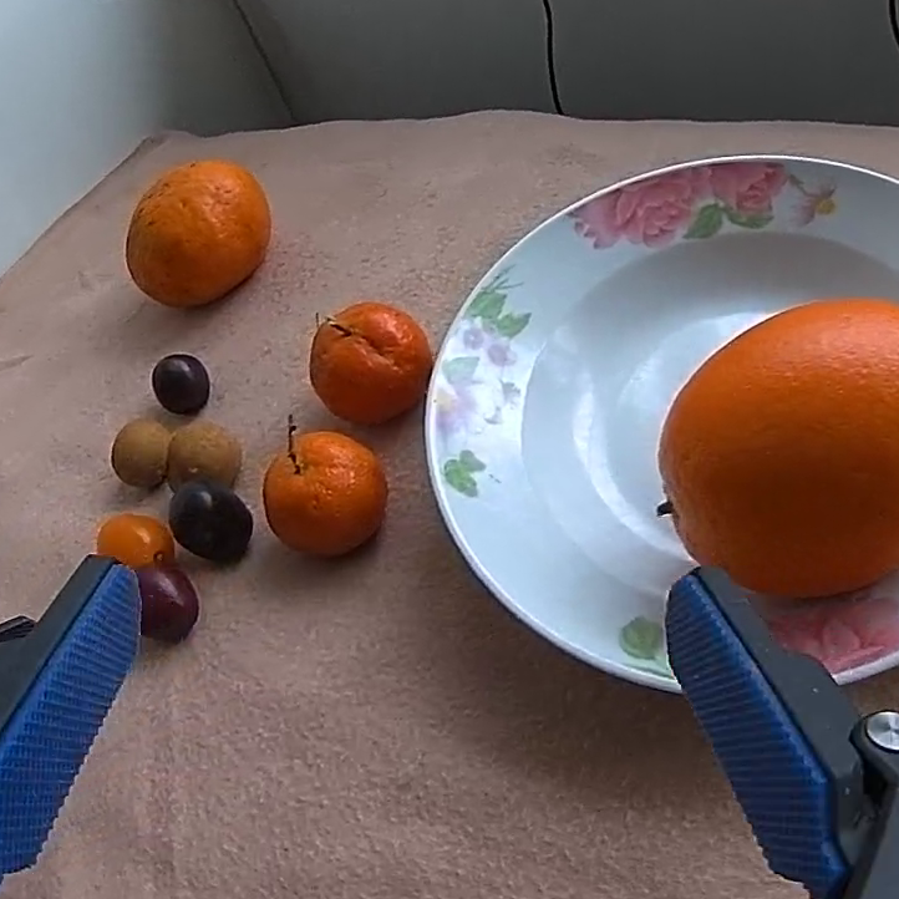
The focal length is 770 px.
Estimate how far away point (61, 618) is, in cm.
9.1
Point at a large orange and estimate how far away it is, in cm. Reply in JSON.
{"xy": [817, 452], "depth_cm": 12.9}
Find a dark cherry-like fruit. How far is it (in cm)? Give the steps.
Position in the image: (208, 521)
Edge pixels: (169, 508), (250, 533)
Span in pixels = sqrt((250 - 169)^2 + (533 - 508)^2) = 85 px
True span ≈ 2.7 cm
Distance = focal length * true span / span in pixels = 770 * 2.7 / 85 = 24.5 cm
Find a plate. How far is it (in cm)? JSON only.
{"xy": [568, 351], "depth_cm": 23.3}
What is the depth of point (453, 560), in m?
0.21
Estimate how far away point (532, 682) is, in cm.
17.7
